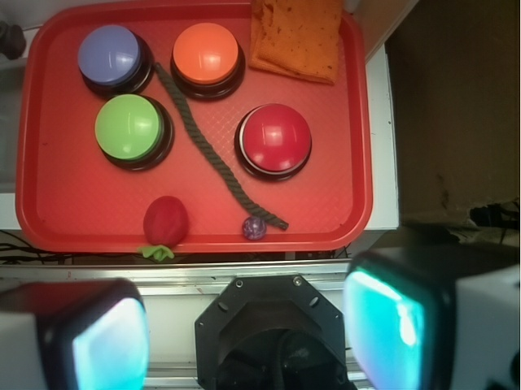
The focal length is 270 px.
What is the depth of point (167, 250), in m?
0.276
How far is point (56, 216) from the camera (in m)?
0.298
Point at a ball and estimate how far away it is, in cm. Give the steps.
Pixel: (254, 227)
Edges: (242, 228), (266, 228)
Size in the image = 266 − 242 = 24 px
Physical size ≈ 2.5 cm
Distance = focal length × physical size / size in the image = 270 × 2.5 / 24 = 28.1 cm
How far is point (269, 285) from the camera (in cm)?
27.0
